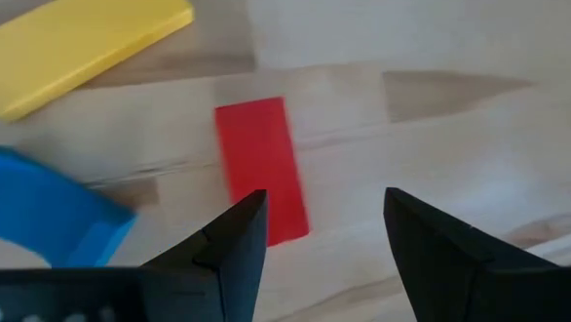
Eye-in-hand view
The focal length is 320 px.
Suppose something hits the red block at (252,130) on the side next to the yellow block at (69,39). Does the red block at (252,130) move left or right in the image?
Right.
If the image were rotated by two quarter turns, would the blue arch block at (47,215) sit on the right or left?
Right.
If a finger tracing straight across the picture must touch the red block at (252,130) before the blue arch block at (47,215), does it start from the left or right?
Right.
Suppose the gripper picks items starting from the bottom of the frame and working up. Which of the yellow block at (69,39) or the red block at (252,130) does it pick second?
The yellow block.
If you convert top-origin pixel y to y-up coordinates using y' = height - y, which has the smaller y', the yellow block at (69,39) or the red block at (252,130)?
The red block.
